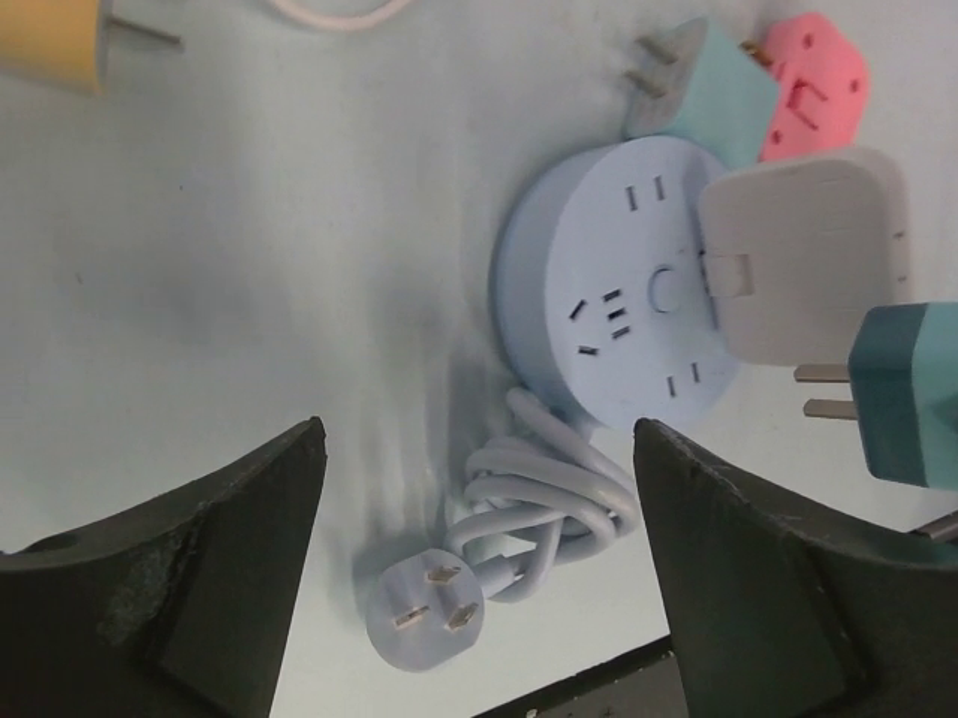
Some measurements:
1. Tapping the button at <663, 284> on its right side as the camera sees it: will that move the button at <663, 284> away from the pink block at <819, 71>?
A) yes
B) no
A) yes
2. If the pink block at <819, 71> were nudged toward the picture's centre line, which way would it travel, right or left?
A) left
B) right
A) left
